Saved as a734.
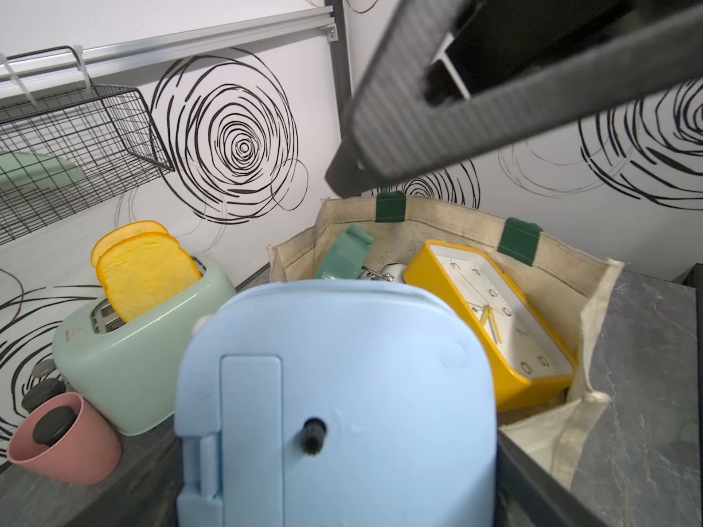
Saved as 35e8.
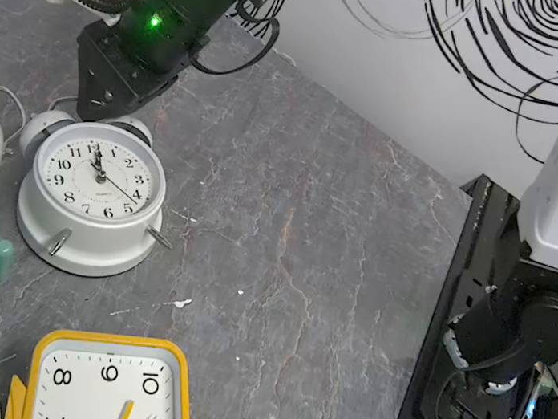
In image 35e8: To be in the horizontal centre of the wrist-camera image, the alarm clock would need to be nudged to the right.
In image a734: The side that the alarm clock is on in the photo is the right.
